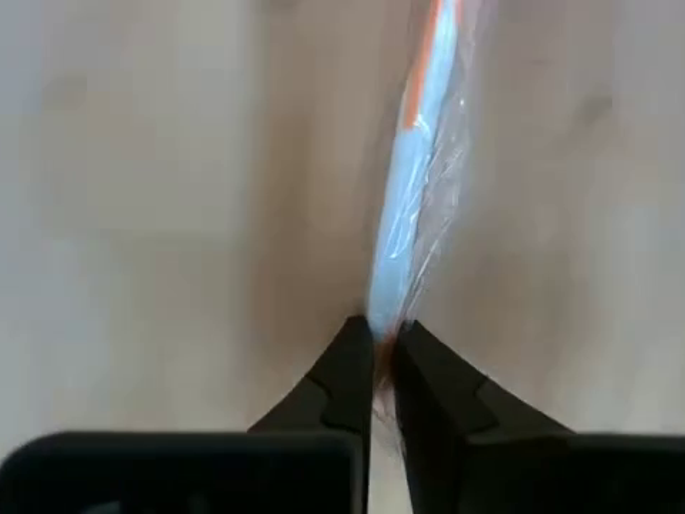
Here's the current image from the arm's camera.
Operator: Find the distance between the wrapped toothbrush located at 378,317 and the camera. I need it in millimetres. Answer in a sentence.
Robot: The distance from the camera to the wrapped toothbrush located at 378,317 is 102 millimetres.
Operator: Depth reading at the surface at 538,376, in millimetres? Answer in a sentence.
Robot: The surface at 538,376 is at a depth of 114 millimetres.
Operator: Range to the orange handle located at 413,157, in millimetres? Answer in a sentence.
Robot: Measured from the camera, the orange handle located at 413,157 is 96 millimetres away.
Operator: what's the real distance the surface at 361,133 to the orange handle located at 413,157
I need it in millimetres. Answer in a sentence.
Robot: The vector from the surface at 361,133 to the orange handle located at 413,157 has a length of 12 millimetres.
